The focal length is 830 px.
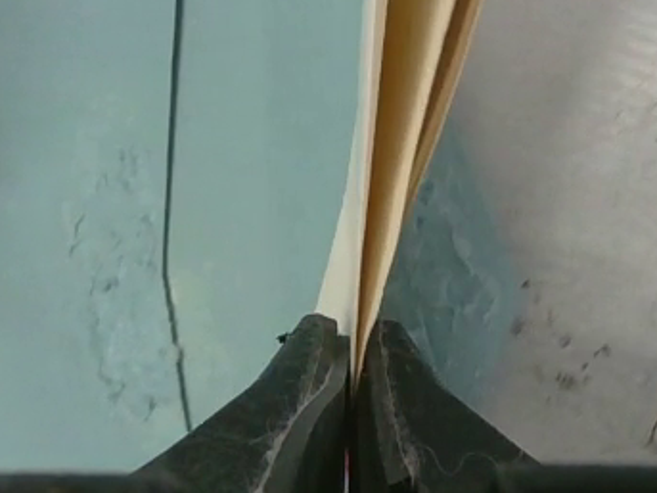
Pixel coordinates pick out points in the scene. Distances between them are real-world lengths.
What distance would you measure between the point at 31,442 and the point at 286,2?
13.4cm

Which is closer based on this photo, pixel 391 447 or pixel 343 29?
pixel 391 447

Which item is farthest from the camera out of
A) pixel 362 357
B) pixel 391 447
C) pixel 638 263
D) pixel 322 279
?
pixel 322 279

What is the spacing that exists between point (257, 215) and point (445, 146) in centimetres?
4.6

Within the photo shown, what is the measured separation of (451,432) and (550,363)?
0.265 feet

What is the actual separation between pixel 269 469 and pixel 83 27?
0.495 ft

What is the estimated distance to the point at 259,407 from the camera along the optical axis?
0.101 m

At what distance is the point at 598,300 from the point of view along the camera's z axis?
0.527ft

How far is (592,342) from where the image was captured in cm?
16.2

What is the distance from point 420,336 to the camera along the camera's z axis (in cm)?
17.6

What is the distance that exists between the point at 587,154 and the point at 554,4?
2.9cm

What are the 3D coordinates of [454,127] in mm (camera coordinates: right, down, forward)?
(26, -24, 168)

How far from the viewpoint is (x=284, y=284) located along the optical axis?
7.40 inches

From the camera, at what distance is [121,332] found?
0.683 ft

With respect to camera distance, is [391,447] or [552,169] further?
[552,169]

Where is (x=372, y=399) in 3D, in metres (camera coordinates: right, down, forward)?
(0.006, 0.019, 0.106)

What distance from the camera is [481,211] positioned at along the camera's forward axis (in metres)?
0.168

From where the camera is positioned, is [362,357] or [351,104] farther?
[351,104]

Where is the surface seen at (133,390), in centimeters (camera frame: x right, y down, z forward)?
(-4.8, 3.6, 20.9)

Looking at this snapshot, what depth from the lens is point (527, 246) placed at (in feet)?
0.541

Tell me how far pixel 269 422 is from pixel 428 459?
0.066 feet

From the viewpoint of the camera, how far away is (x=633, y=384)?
0.160 m

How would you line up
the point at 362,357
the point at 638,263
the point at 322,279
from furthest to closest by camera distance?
1. the point at 322,279
2. the point at 638,263
3. the point at 362,357
